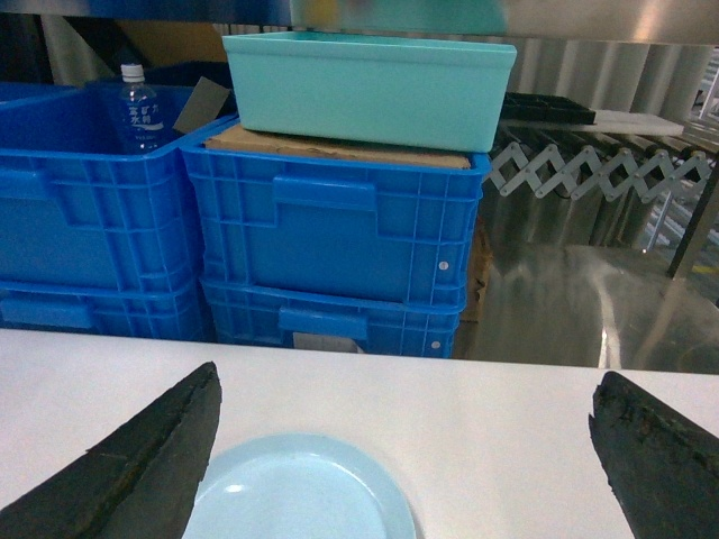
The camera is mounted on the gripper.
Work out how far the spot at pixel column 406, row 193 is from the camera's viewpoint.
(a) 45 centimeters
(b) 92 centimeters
a

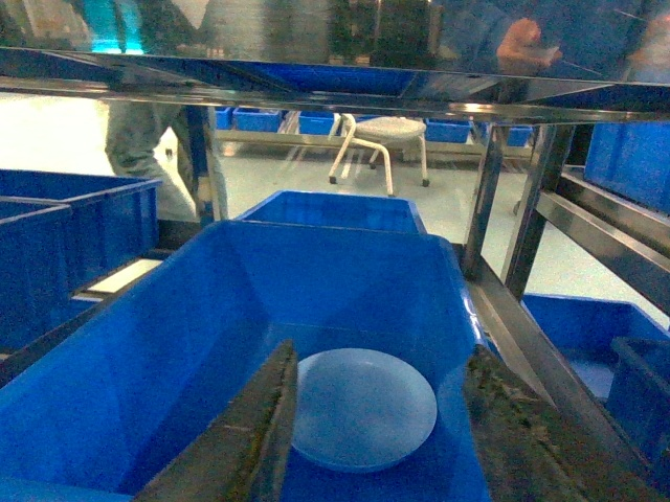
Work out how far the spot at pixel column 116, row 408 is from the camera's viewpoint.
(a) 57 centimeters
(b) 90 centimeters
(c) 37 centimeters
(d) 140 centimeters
c

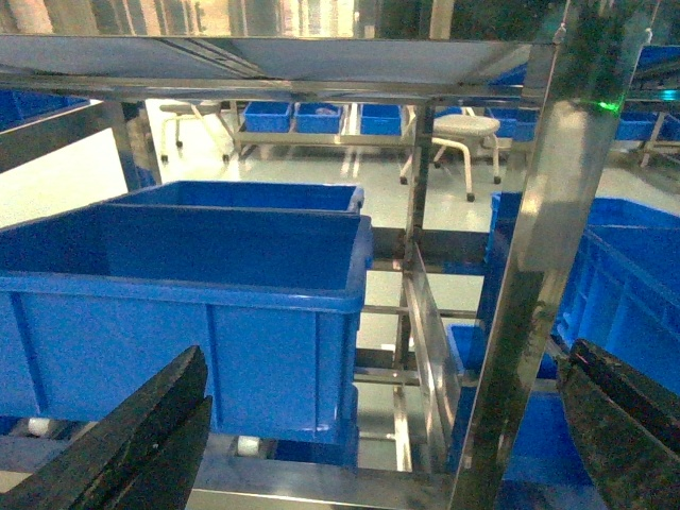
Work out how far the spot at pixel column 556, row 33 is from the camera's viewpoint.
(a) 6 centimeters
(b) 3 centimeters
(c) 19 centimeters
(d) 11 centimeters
c

